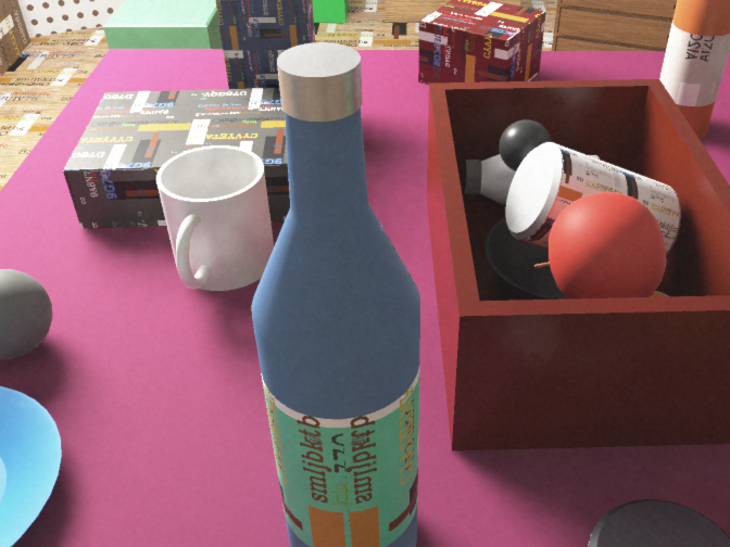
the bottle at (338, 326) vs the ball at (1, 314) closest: The bottle.
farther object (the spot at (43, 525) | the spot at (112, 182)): The spot at (112, 182).
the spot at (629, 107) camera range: 674 mm.
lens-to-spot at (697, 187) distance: 561 mm.
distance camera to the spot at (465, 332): 450 mm.
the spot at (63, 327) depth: 625 mm.
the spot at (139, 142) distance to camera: 724 mm.
